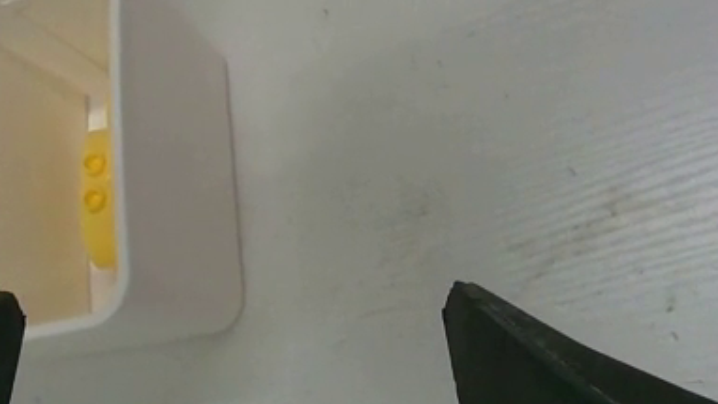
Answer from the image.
Prompt: In which direction and by how much should the end effector translate sideways to align with the whole tray at (188, 166)?
Response: 19 mm to the left, roughly.

Prompt: how much further forward from the fingertips to the whole tray at (188, 166)
Response: Approximately 105 mm.

